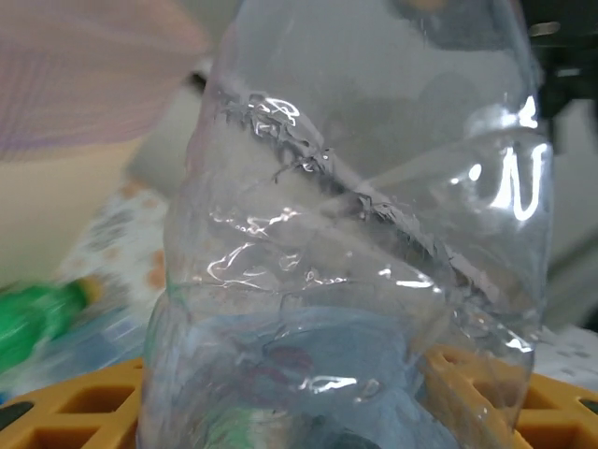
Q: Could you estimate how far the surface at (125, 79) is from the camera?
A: I'd estimate 240 mm.
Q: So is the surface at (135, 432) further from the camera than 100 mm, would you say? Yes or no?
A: no
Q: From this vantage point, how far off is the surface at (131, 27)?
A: 351 mm from the camera.
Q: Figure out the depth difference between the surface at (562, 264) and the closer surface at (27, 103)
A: About 477 mm further away.
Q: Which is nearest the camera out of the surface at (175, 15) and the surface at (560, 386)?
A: the surface at (560, 386)
